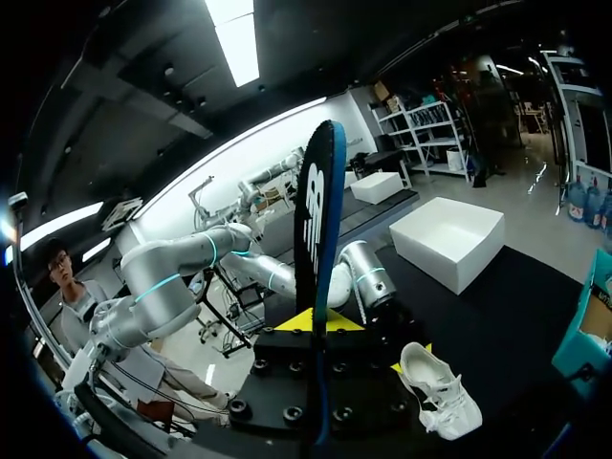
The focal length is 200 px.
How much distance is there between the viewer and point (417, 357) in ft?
1.152

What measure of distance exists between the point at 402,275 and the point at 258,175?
1205mm

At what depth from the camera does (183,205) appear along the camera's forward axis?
4.100 m

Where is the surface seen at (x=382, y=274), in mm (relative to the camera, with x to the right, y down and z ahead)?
(161, 103, 503)

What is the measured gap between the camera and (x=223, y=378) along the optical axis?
1.466m

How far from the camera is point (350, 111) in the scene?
435.4 centimetres

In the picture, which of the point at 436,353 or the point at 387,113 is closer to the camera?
the point at 436,353

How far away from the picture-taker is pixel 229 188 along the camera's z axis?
13.973 ft

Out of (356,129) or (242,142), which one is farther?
(356,129)

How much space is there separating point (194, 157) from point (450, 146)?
18.564 ft

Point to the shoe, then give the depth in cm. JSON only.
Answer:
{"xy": [435, 387], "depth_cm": 25.9}

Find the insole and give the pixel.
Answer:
[315, 239]

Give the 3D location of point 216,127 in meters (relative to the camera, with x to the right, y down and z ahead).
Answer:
(-2.466, -2.559, 3.810)

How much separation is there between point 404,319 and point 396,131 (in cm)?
502.9

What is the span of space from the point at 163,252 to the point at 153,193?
17.968 ft

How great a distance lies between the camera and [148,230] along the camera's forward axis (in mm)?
3989

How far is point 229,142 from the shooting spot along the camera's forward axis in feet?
12.727

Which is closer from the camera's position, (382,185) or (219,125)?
(382,185)

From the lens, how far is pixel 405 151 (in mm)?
4396
